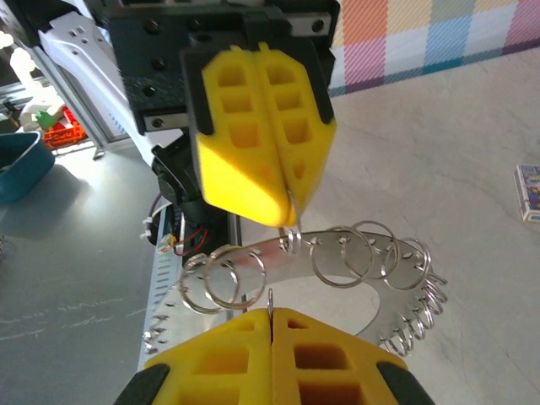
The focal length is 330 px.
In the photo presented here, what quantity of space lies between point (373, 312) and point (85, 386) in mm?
345

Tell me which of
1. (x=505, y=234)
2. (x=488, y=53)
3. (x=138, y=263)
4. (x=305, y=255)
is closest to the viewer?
(x=305, y=255)

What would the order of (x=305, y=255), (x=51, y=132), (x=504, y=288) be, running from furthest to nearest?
(x=51, y=132) > (x=504, y=288) > (x=305, y=255)

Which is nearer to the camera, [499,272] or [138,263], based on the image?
[499,272]

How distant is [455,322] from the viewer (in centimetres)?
35.0

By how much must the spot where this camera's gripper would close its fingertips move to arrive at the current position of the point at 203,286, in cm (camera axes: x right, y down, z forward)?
(-2.4, -0.5, 2.7)

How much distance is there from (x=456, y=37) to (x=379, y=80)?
170 millimetres

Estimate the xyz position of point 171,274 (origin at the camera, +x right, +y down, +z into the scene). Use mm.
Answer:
(-134, 100, 469)

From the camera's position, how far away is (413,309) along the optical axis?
146 mm

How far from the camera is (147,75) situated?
14.2 cm

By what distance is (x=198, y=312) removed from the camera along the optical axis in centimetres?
12.4

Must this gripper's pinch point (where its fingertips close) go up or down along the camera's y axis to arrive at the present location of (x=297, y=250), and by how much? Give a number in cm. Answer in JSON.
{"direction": "up", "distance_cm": 1.9}

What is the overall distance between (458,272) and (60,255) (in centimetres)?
58.3

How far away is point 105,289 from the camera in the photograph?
474 millimetres

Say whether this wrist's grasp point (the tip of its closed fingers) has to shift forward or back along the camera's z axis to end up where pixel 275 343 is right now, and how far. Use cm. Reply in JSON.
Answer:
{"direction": "back", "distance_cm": 2.2}

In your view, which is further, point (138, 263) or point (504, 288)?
point (138, 263)

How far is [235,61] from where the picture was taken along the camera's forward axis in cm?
11.8

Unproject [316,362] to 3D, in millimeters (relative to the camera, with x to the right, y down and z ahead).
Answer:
(11, 35, 73)

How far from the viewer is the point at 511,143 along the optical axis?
503 millimetres

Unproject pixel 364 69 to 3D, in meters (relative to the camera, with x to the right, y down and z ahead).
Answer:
(0.213, -0.291, 0.717)

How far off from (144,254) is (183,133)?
204 millimetres

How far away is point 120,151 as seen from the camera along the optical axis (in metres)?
0.718

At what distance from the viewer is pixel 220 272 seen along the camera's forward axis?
118 millimetres

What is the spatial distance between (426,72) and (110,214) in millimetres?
724

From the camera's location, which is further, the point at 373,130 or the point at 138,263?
the point at 373,130

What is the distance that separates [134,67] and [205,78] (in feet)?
0.142

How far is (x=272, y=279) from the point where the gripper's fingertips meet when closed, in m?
0.028
